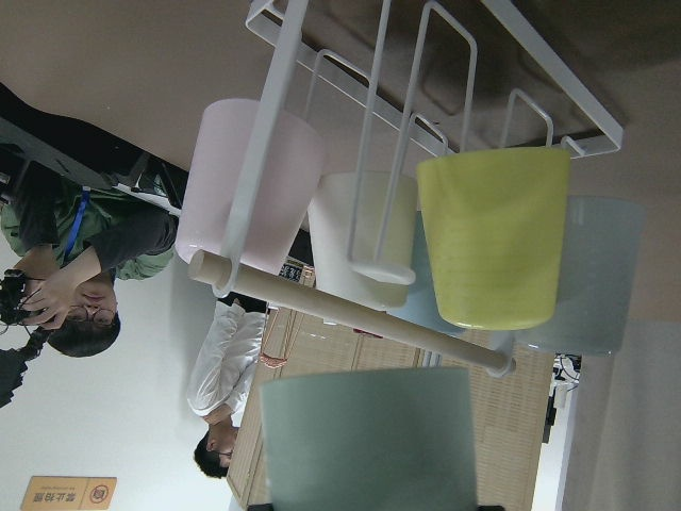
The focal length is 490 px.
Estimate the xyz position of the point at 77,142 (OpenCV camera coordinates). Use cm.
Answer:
(-31.4, -13.8, 58.7)

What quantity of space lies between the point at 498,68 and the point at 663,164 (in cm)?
15.9

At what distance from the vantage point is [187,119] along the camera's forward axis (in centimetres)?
48.6

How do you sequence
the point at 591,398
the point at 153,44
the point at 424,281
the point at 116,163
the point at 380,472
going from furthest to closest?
1. the point at 591,398
2. the point at 116,163
3. the point at 153,44
4. the point at 424,281
5. the point at 380,472

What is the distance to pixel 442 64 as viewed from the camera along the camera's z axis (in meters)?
0.32

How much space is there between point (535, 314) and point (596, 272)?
2.09 inches

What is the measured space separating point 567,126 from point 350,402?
0.30 m

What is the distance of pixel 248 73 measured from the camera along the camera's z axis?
37.7cm

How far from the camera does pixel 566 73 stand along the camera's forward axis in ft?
0.93

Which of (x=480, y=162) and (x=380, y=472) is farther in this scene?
(x=480, y=162)

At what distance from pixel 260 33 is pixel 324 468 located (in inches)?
10.66

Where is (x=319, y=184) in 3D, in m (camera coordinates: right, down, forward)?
(-0.013, -0.046, 0.305)

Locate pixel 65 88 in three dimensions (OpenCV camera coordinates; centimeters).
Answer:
(-26.6, -16.4, 47.6)

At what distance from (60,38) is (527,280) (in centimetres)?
39.4

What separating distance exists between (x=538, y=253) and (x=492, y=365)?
0.13 m

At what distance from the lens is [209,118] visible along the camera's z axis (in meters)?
0.27

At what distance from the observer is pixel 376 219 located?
0.29m

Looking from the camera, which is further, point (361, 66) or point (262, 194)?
point (361, 66)

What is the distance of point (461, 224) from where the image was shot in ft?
0.76

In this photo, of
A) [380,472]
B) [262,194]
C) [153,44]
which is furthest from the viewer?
[153,44]

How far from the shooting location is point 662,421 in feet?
3.94

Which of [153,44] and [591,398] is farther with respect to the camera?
[591,398]

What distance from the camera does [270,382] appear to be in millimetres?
137
